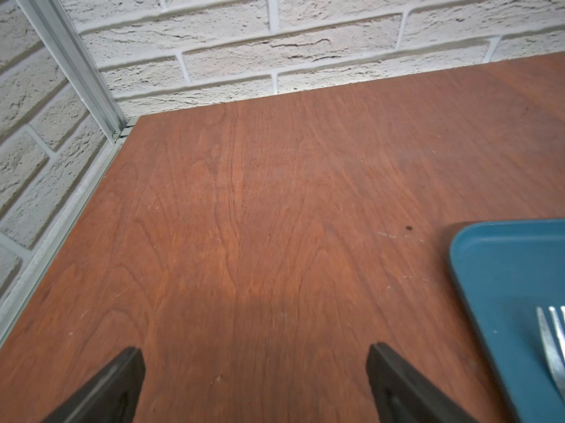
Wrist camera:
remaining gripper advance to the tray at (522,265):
0.063 m
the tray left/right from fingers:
right: 0.174 m
